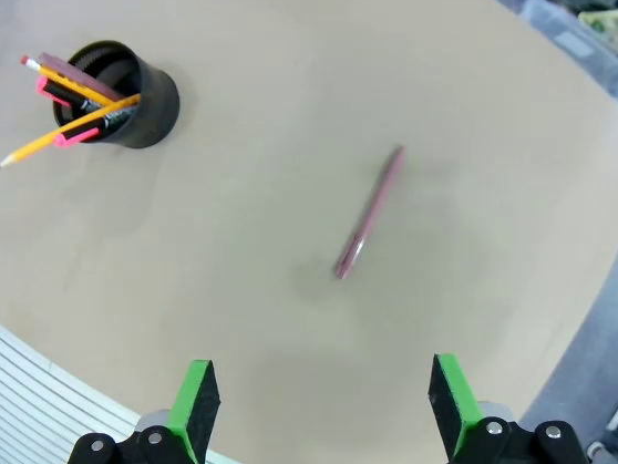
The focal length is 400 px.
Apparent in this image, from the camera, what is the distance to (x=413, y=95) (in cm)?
36.7

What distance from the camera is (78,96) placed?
28.0 centimetres

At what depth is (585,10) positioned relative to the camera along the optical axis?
3.455ft

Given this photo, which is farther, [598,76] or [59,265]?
[598,76]

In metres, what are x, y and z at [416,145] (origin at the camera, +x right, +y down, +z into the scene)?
(0.104, -0.084, 0.374)

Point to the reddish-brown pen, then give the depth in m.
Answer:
[368,213], 0.382 m

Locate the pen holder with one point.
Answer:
(129, 90)

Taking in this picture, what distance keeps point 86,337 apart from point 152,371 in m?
0.086

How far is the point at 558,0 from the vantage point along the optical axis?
109.1cm

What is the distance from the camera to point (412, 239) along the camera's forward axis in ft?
1.269

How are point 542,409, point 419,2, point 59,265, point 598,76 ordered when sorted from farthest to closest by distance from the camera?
point 542,409, point 598,76, point 59,265, point 419,2

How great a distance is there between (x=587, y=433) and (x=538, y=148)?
1918 millimetres

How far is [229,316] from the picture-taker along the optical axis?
15.51 inches

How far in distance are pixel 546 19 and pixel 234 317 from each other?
1383 millimetres

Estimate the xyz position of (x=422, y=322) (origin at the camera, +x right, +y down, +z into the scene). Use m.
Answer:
(0.118, 0.094, 0.399)

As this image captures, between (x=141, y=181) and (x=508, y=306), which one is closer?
(x=141, y=181)

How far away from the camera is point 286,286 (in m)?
0.391

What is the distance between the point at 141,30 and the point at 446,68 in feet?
1.016

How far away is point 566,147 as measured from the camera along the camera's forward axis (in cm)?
37.6
